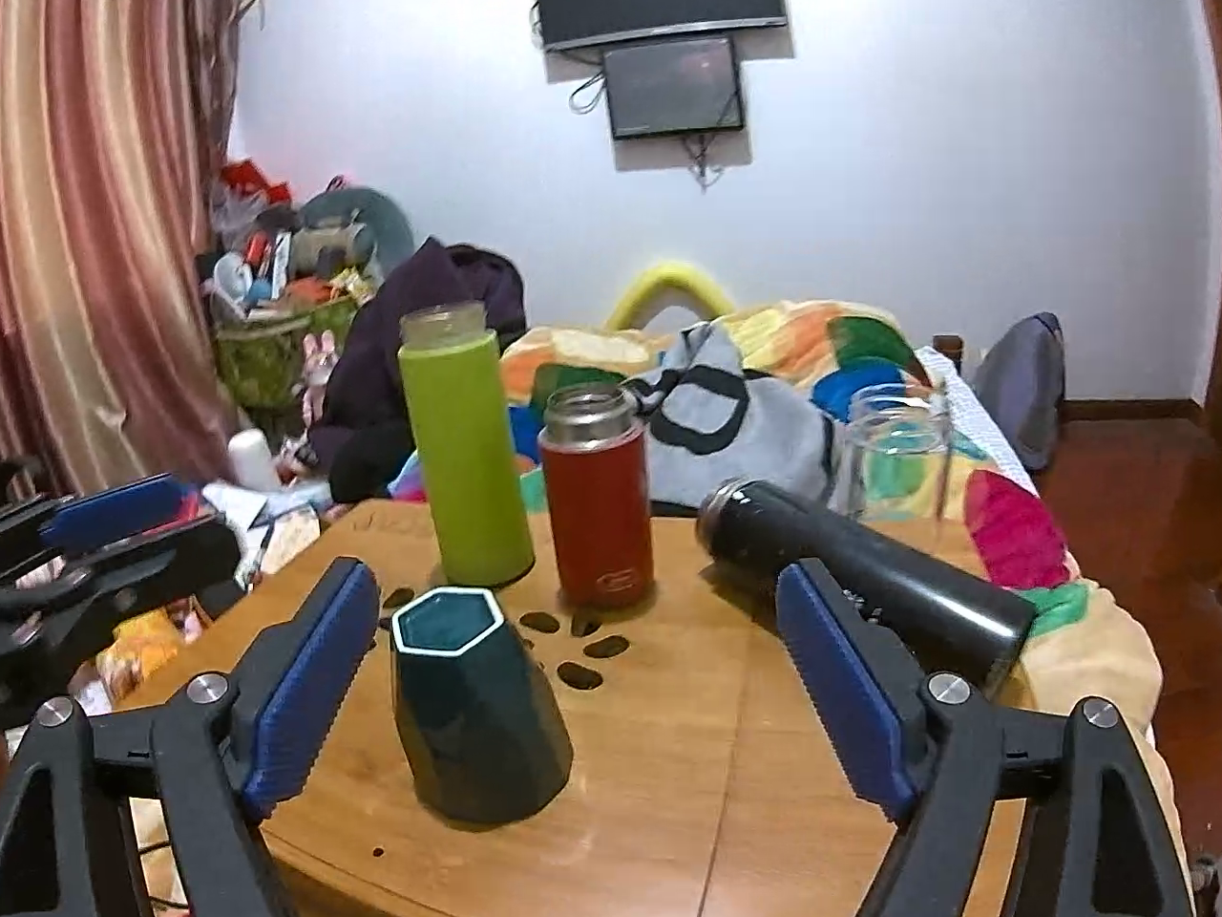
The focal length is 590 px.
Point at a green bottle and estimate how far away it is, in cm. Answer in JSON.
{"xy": [450, 355], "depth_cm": 33.2}
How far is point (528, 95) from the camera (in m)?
1.695
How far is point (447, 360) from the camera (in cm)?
33.3
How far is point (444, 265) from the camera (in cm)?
109.0
